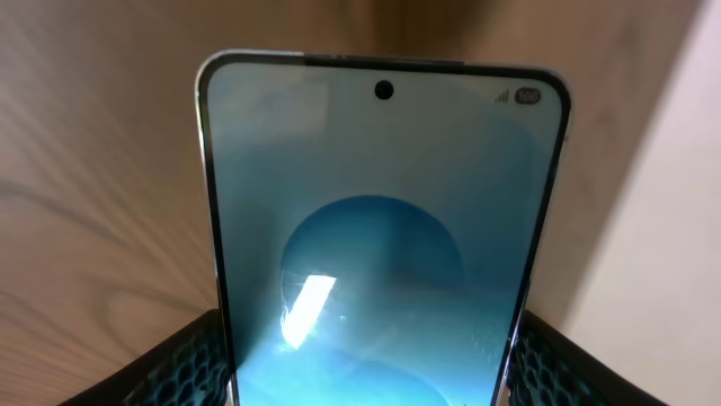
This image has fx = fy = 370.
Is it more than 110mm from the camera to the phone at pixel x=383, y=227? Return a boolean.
False
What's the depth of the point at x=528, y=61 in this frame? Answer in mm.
The point at x=528, y=61 sits about 288mm away.
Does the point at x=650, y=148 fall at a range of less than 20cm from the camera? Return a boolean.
False
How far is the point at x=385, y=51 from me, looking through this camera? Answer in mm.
Close to 230mm.
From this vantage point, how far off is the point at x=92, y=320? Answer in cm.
Depth: 26.3cm.
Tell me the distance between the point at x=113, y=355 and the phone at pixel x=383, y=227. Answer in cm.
approx 32.3cm
